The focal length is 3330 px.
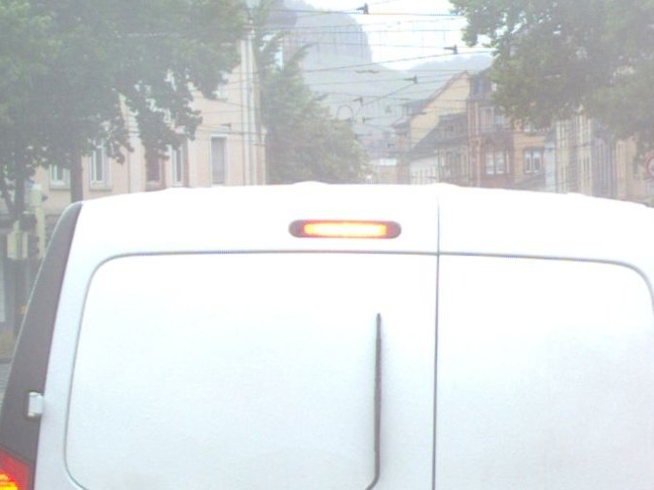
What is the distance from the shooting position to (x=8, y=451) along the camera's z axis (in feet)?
22.7

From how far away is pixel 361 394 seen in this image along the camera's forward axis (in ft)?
22.6

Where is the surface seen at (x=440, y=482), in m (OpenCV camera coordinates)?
(0.23, 0.49, 6.83)

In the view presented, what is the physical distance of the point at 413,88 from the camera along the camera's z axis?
22.6ft

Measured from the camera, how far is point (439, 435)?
685 cm

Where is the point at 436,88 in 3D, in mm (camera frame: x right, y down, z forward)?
(224, -319, 6860)

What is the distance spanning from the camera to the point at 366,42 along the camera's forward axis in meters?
6.89

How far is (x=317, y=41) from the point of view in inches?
270

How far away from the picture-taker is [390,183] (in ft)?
22.6

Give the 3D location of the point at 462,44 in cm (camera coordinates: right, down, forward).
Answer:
(28, -42, 695)

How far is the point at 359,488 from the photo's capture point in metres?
6.84

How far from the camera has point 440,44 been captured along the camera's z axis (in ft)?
22.9
